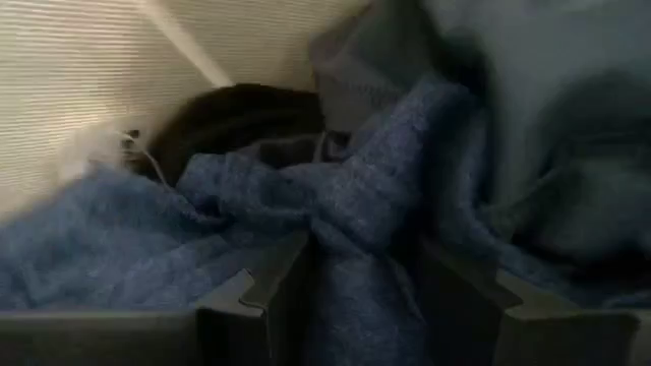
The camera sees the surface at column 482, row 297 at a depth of 6 cm.
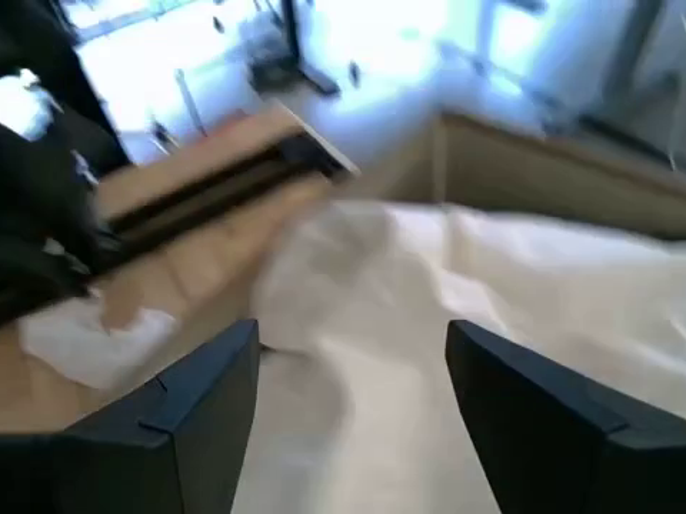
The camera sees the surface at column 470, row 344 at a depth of 9 cm.
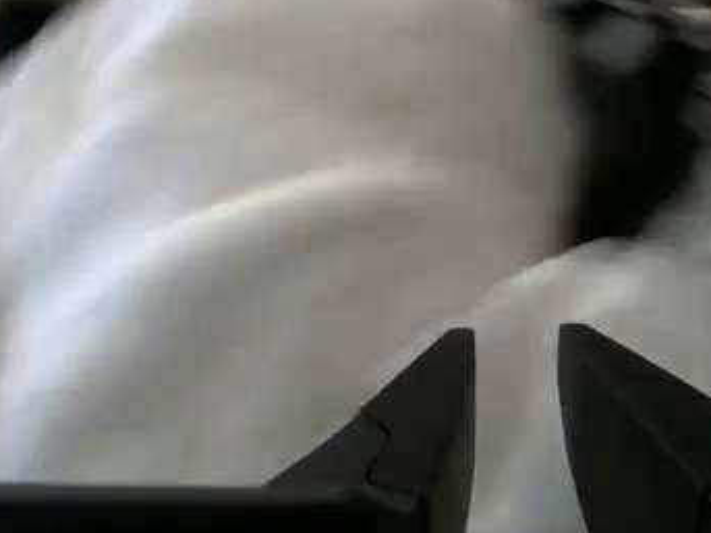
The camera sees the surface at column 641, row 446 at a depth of 7 cm.
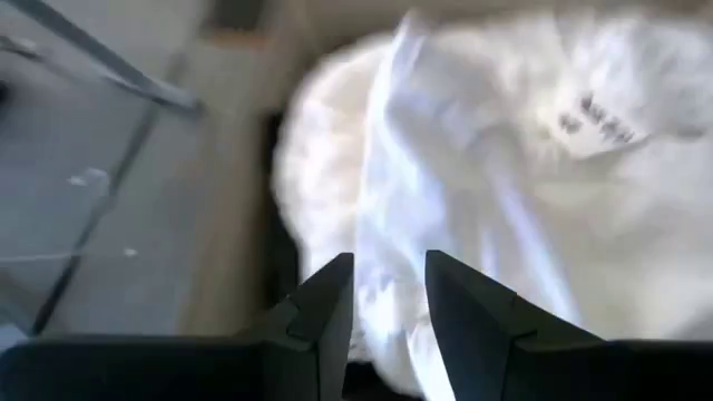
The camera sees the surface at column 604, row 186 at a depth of 18 cm.
